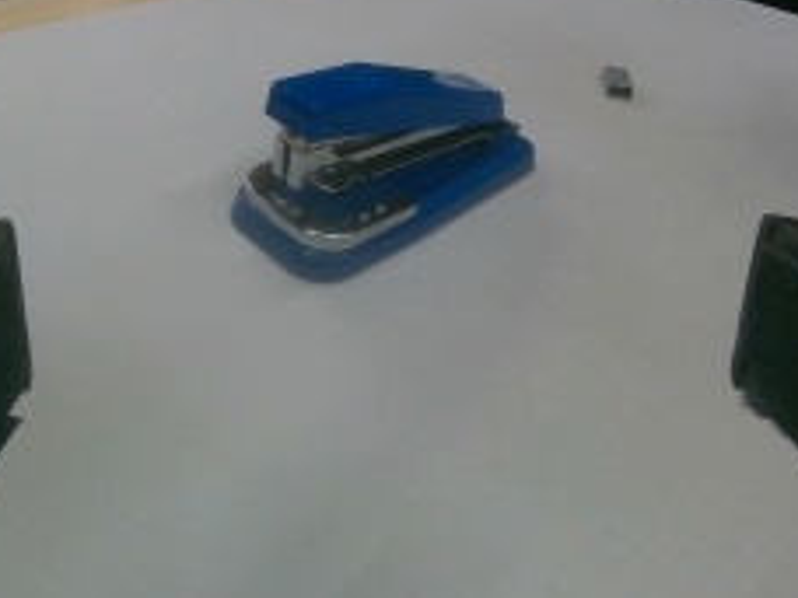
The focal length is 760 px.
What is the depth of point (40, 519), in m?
0.183
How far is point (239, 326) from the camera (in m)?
0.242
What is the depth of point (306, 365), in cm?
23.0
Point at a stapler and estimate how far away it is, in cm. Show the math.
Pixel: (400, 148)
Edge pixels: (236, 226), (474, 85)
Span in pixels = √((474 - 236)² + (226 - 85)²) = 277 px
Real span ≈ 10.8 cm
Distance = focal length · real span / span in pixels = 760 · 10.8 / 277 = 29.6 cm
